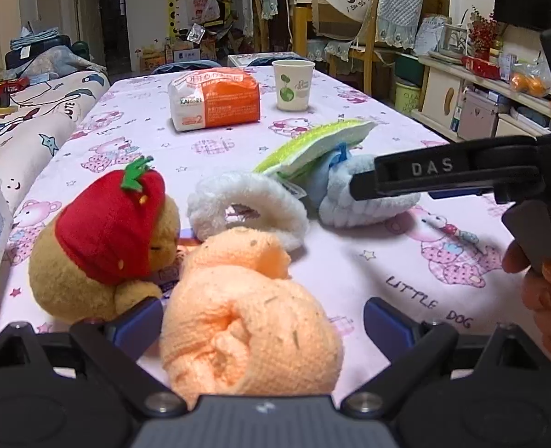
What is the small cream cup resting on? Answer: The table with the floral cover
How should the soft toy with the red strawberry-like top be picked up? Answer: Grip it gently around its soft body and avoid pulling on the green leafy piece on top.
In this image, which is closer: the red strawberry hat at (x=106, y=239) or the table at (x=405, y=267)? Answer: Of the red strawberry hat at (x=106, y=239) and the table at (x=405, y=267), the lower depth value goes to the red strawberry hat.
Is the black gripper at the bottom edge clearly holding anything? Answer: No, its fingers are spread to either side of a soft orange toy, but a firm grip isn't clear.
